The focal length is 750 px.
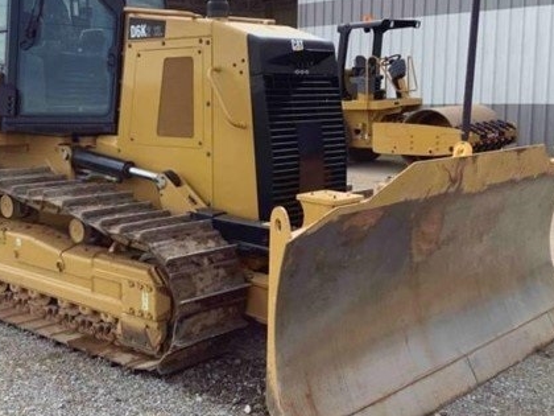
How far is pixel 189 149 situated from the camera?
4611mm

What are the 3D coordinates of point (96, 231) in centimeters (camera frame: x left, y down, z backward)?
(115, 15, -474)

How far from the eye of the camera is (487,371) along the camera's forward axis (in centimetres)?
432

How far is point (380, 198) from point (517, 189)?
1.47 meters

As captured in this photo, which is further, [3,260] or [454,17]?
[454,17]

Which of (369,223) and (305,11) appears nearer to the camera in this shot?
(369,223)

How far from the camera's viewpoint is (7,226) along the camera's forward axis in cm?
522

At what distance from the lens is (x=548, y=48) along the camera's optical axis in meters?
14.9

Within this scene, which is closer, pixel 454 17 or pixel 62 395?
pixel 62 395

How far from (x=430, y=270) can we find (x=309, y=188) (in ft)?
2.90

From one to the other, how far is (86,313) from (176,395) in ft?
3.21

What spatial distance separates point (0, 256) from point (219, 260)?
198 cm

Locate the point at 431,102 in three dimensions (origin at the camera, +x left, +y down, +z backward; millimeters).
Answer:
(-3406, -2330, -16860)

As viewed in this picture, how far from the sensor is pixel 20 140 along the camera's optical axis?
5.50 meters

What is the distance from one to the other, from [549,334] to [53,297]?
10.6ft

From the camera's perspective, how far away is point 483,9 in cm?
1583

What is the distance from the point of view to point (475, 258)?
457 cm

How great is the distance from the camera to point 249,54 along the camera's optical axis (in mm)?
4293

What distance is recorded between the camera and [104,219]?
14.1ft

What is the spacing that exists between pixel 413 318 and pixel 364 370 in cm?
54

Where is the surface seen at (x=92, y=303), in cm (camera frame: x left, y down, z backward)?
(112, 58, -455)

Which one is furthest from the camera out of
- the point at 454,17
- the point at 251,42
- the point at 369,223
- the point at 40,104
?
the point at 454,17

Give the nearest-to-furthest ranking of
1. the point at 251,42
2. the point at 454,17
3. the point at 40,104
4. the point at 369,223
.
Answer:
the point at 369,223 → the point at 251,42 → the point at 40,104 → the point at 454,17
